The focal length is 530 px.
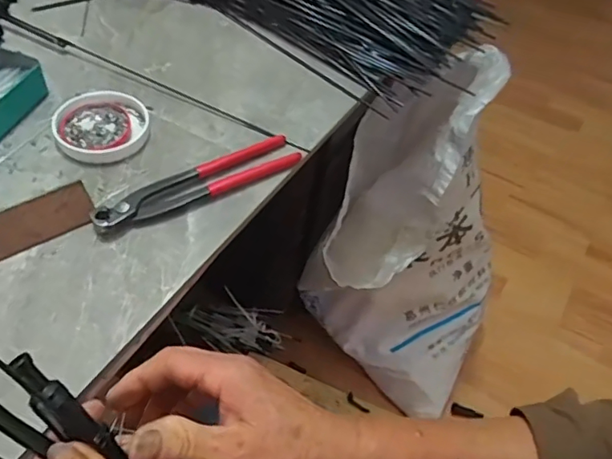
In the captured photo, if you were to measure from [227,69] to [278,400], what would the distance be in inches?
16.97

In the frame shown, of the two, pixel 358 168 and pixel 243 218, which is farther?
pixel 358 168

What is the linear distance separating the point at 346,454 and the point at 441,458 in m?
0.059

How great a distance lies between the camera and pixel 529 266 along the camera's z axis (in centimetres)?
156.2

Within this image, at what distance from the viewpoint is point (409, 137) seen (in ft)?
2.781

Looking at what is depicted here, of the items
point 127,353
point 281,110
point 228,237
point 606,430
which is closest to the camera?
point 606,430

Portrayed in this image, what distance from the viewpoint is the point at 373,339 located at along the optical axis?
1.150 meters

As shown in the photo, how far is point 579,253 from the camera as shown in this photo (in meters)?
1.696

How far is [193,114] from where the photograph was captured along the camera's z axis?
21.62 inches

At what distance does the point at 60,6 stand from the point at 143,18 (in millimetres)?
108

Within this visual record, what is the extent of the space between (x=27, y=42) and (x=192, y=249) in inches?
14.25

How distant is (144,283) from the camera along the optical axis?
0.417m

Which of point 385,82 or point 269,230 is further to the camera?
point 269,230

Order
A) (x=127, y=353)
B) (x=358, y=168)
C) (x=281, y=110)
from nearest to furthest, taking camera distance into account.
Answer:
(x=127, y=353), (x=281, y=110), (x=358, y=168)

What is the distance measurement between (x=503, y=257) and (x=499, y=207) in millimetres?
233

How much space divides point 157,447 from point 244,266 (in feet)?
2.409

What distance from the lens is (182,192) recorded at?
1.545 ft

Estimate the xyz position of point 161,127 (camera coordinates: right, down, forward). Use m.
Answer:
(-0.146, -0.103, 0.529)

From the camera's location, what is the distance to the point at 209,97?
1.847 ft

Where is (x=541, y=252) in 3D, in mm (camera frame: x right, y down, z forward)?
(696, 68, 1633)

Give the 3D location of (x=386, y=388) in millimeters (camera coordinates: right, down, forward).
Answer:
(179, 357, 1209)

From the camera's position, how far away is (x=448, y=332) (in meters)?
1.206

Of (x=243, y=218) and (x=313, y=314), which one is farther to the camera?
(x=313, y=314)
